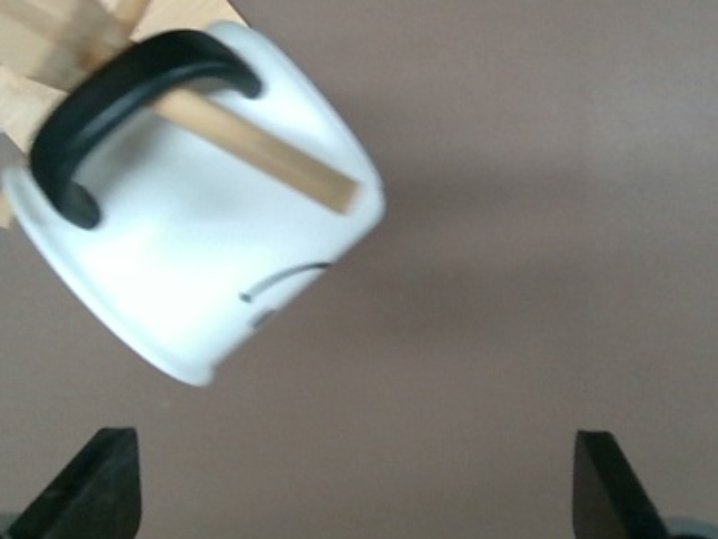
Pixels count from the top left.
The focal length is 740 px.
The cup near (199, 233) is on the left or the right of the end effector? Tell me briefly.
Going by the photo, left.

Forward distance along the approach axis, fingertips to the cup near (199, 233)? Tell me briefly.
4.6 cm forward.

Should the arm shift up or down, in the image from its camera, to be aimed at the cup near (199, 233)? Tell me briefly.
Up, toward the cup near (199, 233).

